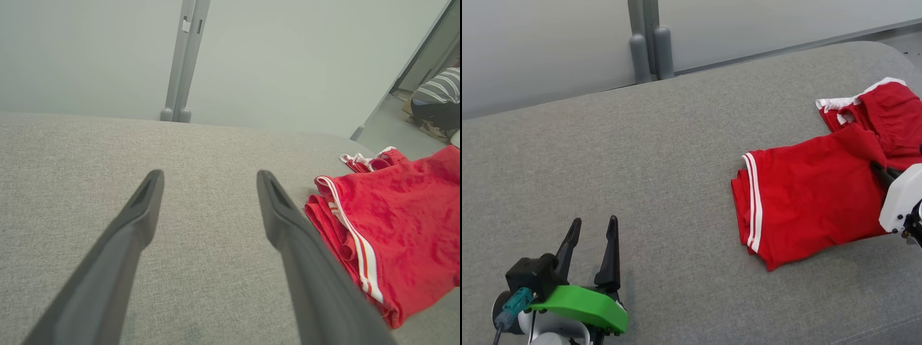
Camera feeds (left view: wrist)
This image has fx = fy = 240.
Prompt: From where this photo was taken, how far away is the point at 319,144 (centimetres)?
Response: about 52.1 cm

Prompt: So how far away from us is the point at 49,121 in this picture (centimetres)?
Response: about 28.7 cm

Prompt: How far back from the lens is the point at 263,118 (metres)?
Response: about 0.924 m

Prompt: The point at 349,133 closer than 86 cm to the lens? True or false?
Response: false

